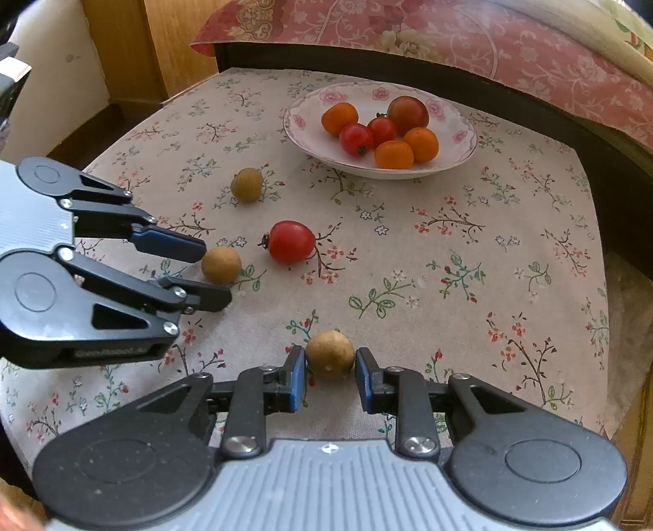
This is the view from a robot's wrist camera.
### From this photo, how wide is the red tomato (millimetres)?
The red tomato: about 31mm.

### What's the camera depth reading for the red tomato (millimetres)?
191mm or so.

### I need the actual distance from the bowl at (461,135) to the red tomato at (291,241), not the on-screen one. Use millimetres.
The distance is about 201mm.

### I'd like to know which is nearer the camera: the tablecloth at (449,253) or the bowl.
The tablecloth is closer.

